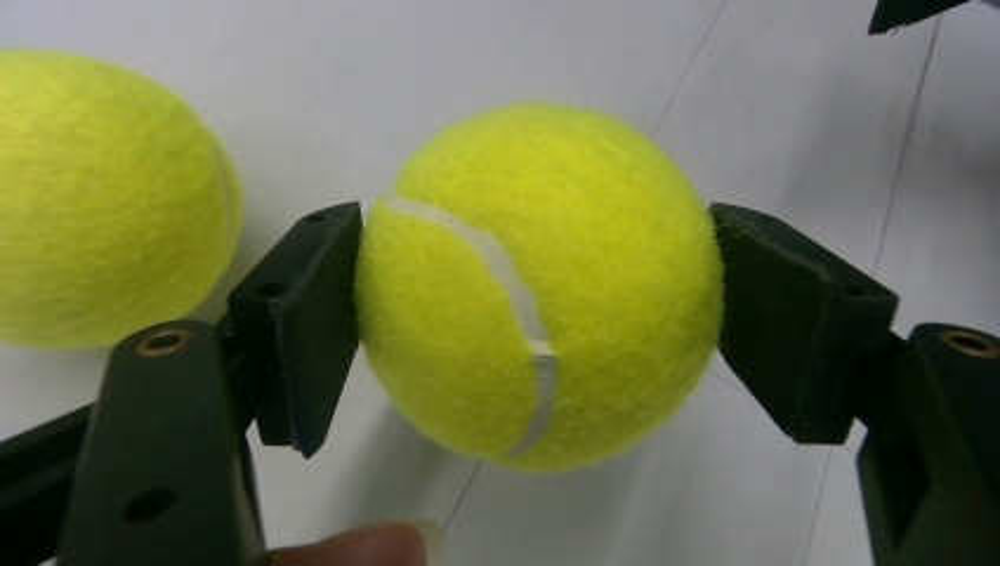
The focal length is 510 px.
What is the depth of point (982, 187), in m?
0.207
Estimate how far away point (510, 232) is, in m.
0.064
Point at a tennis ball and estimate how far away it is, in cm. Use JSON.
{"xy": [538, 265], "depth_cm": 6.3}
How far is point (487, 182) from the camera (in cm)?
6.7
